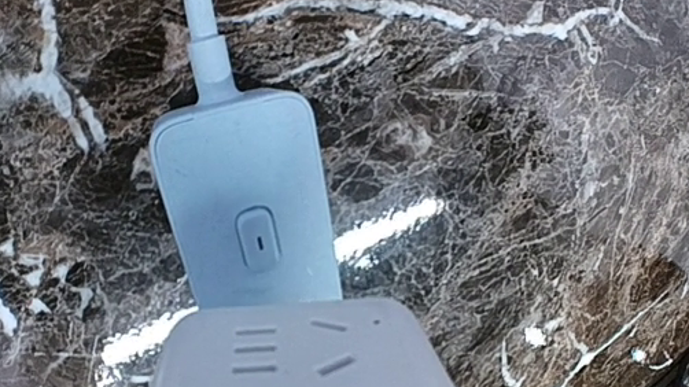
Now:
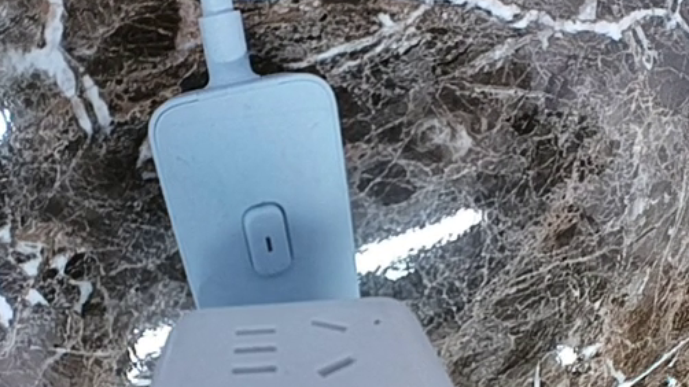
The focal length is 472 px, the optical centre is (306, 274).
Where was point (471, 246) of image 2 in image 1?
[435, 234]
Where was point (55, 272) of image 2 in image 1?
[57, 281]
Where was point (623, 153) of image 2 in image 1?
[572, 141]
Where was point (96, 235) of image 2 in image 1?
[95, 244]
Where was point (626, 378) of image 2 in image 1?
[589, 349]
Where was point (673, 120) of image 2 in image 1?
[618, 108]
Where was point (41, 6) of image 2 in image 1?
[36, 33]
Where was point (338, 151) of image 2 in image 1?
[317, 158]
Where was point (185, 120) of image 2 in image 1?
[182, 137]
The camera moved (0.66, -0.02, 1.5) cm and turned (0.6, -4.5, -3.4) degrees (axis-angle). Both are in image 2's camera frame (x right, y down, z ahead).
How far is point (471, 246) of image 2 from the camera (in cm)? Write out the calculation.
In image 1: (435, 234)
Lens distortion: too large to triangulate
Estimated depth ≈ 16.6 cm
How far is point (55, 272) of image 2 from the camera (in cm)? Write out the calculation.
In image 1: (57, 281)
Lens distortion: too large to triangulate
Estimated depth ≈ 13.3 cm
